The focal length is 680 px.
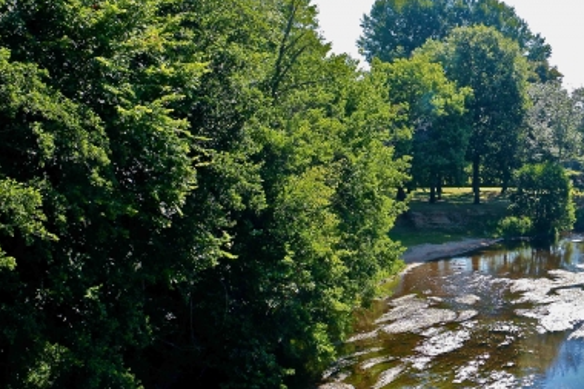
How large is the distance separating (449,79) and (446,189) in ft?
42.4

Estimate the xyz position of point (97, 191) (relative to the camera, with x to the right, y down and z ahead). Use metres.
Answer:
(-4.05, -0.06, 15.00)

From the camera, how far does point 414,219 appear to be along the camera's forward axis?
56230 millimetres

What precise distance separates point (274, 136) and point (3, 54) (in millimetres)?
9057

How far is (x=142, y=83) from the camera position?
56.5 feet

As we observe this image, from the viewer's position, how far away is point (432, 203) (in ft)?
197

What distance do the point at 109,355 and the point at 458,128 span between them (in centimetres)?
4667

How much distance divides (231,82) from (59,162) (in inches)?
261

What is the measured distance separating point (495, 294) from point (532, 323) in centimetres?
597

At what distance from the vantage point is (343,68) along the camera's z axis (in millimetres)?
32312

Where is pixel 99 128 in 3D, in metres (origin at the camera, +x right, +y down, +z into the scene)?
(-3.96, -1.37, 14.81)

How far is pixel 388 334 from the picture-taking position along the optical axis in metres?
27.6

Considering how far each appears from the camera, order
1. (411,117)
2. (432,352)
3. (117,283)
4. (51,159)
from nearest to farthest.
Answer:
(51,159)
(117,283)
(432,352)
(411,117)

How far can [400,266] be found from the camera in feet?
108

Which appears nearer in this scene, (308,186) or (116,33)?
(116,33)

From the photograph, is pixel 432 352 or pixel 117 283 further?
pixel 432 352

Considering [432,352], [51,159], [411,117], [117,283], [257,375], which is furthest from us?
[411,117]

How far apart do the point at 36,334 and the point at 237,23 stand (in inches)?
474

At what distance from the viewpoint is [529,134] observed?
65.2 meters

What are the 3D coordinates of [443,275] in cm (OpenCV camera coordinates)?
(913, 491, 3993)

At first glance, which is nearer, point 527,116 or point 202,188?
point 202,188

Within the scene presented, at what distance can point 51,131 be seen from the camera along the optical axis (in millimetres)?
13757

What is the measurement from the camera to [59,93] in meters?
14.2
